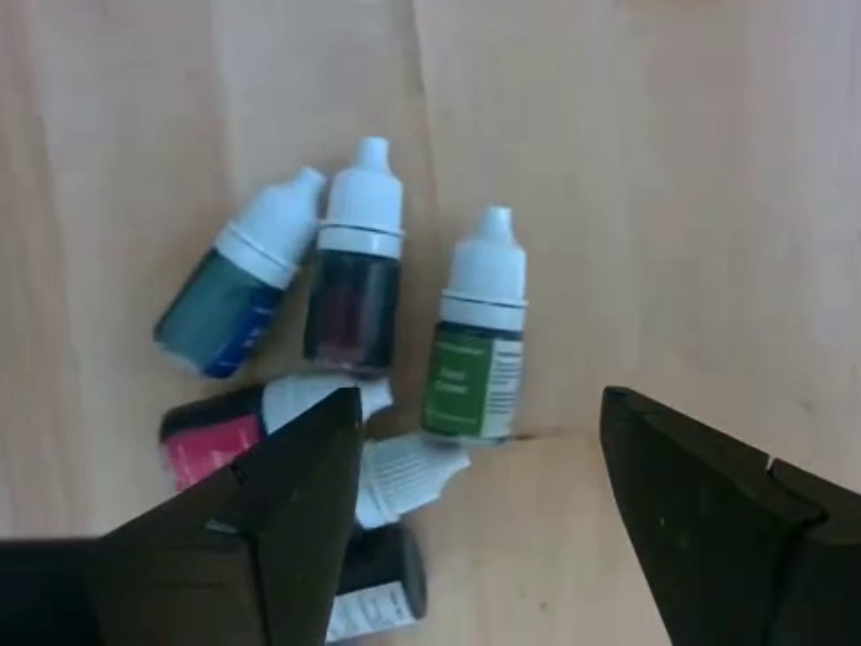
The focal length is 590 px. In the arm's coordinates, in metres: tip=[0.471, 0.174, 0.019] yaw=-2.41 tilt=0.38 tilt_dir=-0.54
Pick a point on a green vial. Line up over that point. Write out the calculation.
Green vial: pixel (469, 350)
Spot straight below the gripper: (494, 413)
Gap right in the picture ≈ -0.005 m
Gap up in the picture ≈ 0.012 m
Picture right, in the arm's axes = (cos(yaw), sin(yaw)) = (cos(-2.41), sin(-2.41)) = (-0.744, -0.668)
Picture up, in the arm's axes = (-sin(yaw), cos(yaw)) = (0.668, -0.744)
Move = gap right * picture right + gap up * picture up = -0.005 * (-0.744, -0.668) + 0.012 * (0.668, -0.744) = (0.012, -0.006) m
Goal = tip + move = (0.471, 0.174) + (0.012, -0.006) = (0.483, 0.168) m
Distance to move = sqrt(0.012^2 + (-0.006)^2) = 0.013 m
Already lined up (within 0.02 m)? 0.013 < 0.02, so yes
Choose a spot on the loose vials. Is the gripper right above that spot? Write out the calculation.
Loose vials: pixel (356, 341)
Spot straight below the gripper: (494, 413)
Gap right in the picture ≈ -0.028 m
Gap up in the picture ≈ 0.014 m
Picture right, in the arm's axes = (cos(yaw), sin(yaw)) = (cos(-2.41), sin(-2.41)) = (-0.744, -0.668)
Picture up, in the arm's axes = (-sin(yaw), cos(yaw)) = (0.668, -0.744)
Move = gap right * picture right + gap up * picture up = -0.028 * (-0.744, -0.668) + 0.014 * (0.668, -0.744) = (0.030, 0.008) m
Goal = tip + move = (0.471, 0.174) + (0.030, 0.008) = (0.501, 0.182) m
Distance to move = sqrt(0.030^2 + 0.008^2) = 0.031 m
Lined up (within 0.02 m)? 0.031 >= 0.02, so no
